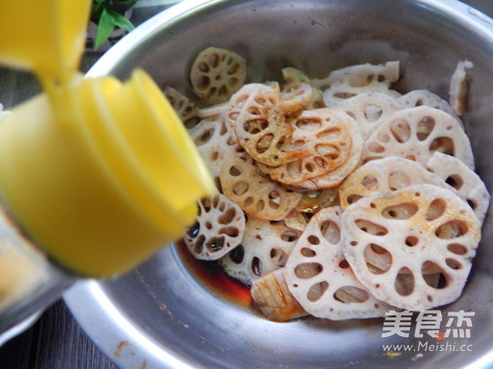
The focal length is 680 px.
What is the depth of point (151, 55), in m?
0.37
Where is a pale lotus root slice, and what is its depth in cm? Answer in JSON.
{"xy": [412, 245], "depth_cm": 33.7}
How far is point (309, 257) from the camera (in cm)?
35.0
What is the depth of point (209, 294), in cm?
35.4
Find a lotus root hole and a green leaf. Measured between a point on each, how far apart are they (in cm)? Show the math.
Lotus root hole: at (400, 211), depth ≈ 35.0 cm
Green leaf: at (104, 28), depth ≈ 42.1 cm
Offset across the image ≈ 20.0 cm
Depth offset = 42.1 - 35.0 = 7.1 cm
Distance = sqrt(offset across the image^2 + depth offset^2) = sqrt(20.0^2 + 7.1^2) = 21.2 cm
